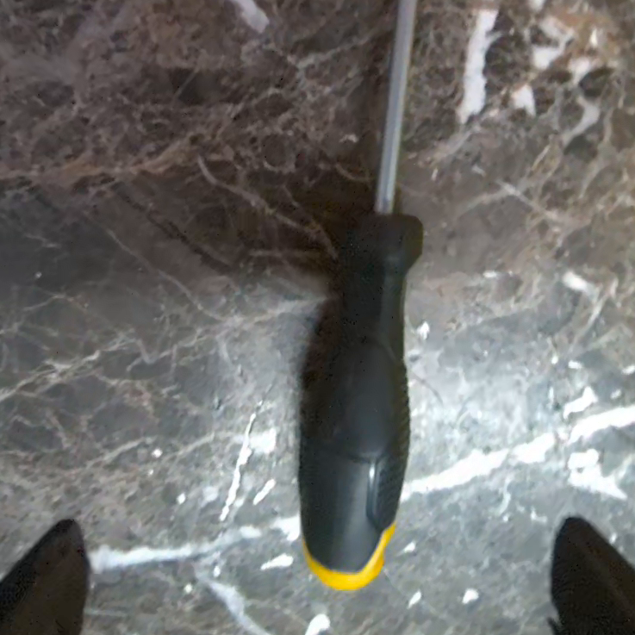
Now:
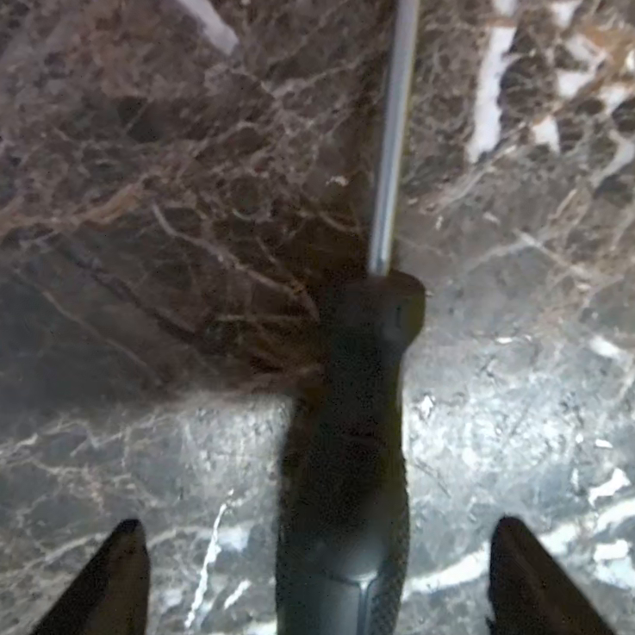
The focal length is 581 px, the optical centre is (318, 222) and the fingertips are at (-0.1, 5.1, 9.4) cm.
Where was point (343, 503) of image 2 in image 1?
[357, 397]
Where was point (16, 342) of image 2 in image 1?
[84, 272]
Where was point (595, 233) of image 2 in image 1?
[566, 184]
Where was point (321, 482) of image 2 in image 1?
[338, 384]
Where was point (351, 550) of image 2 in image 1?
[362, 433]
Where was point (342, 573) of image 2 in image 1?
[355, 452]
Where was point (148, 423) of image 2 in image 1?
[191, 343]
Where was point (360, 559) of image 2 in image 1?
[370, 440]
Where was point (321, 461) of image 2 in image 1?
[338, 367]
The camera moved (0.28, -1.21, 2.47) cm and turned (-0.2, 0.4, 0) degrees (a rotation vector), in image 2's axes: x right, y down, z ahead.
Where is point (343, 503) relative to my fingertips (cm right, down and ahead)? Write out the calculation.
In image 1: (357, 397)
Lens distortion: small
With the camera's turn undone = (357, 397) rotated by (0.2, -0.4, 0) degrees = (353, 395)
Parallax in y = 395 - 503 = -108 px
Pixels from centre = 395 - 222 = 173 px
Depth = (focal length · move down - pixels from centre · move ahead) / parallax = (581 · (-1.21) - 173 · 2.47) / (-108) = (-703.01 - 427.31) / (-108) = -1130.32 / (-108) = 10.5 cm
Right of the camera ≈ 0.5 cm
Down from the camera ≈ 4.8 cm
Offset = (right, down, depth) - fingertips = (0.5, 4.8, 10.5) - (-0.1, 5.1, 9.4) = (0.6, -0.3, 1.1) cm
If I closed now, would that point be between the fingertips? maybe
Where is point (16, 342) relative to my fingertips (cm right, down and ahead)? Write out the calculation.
In image 1: (84, 272)
Lens distortion: small
With the camera's turn undone = (84, 272) rotated by (0.2, -0.4, 0) degrees = (79, 270)
Parallax in y = 270 - 342 = -72 px
Pixels from centre = 270 - 222 = 48 px
Depth = (focal length · move down - pixels from centre · move ahead) / parallax = (581 · (-1.21) - 48 · 2.47) / (-72) = (-703.01 - 118.56) / (-72) = -821.57 / (-72) = 11.4 cm
Right of the camera ≈ -5.9 cm
Down from the camera ≈ 2.2 cm
Offset = (right, down, depth) - fingertips = (-5.9, 2.2, 11.4) - (-0.1, 5.1, 9.4) = (-5.8, -2.9, 2.0) cm
If I closed now, would that point be between the fingertips? no
